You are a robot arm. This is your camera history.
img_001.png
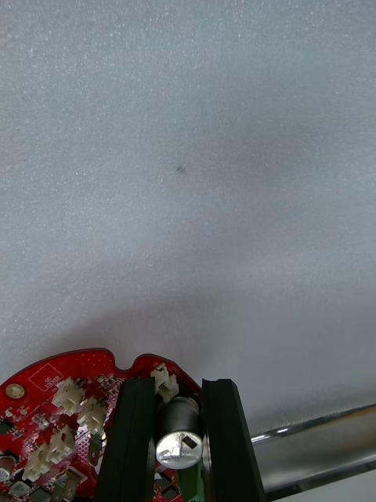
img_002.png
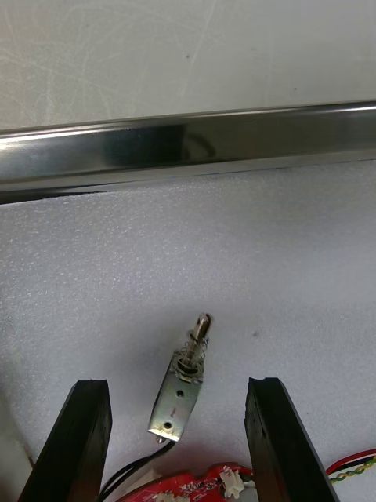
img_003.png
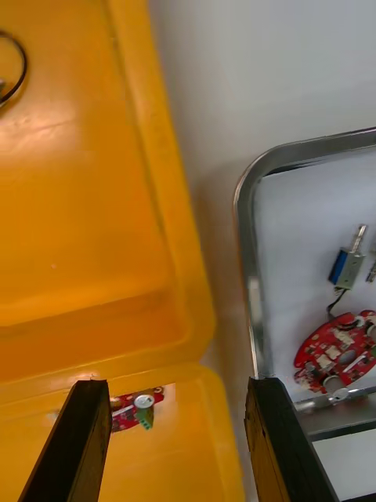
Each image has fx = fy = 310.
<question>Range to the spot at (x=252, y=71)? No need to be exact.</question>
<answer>21 centimetres</answer>
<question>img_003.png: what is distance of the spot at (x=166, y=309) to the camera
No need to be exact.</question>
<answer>22 centimetres</answer>
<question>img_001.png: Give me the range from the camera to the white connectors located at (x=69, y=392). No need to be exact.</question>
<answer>11 centimetres</answer>
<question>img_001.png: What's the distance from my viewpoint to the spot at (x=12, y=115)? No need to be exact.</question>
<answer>10 centimetres</answer>
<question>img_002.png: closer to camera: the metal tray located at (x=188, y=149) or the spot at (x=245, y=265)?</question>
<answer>The metal tray located at (x=188, y=149)</answer>
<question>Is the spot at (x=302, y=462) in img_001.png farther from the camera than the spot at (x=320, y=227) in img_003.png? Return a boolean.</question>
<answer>False</answer>
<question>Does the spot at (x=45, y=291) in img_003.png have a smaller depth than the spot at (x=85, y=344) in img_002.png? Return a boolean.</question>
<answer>False</answer>
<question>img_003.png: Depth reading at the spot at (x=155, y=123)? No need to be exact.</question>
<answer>15 centimetres</answer>
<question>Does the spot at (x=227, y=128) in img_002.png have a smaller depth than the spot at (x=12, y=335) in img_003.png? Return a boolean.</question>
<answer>True</answer>
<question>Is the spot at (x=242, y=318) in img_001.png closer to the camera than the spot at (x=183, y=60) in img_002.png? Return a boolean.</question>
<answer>False</answer>
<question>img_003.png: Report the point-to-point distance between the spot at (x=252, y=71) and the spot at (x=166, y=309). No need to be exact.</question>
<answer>18 centimetres</answer>
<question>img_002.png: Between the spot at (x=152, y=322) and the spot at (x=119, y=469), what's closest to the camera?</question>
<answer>The spot at (x=152, y=322)</answer>
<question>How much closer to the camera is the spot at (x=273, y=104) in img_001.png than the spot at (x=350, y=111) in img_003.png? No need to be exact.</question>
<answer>11 centimetres</answer>
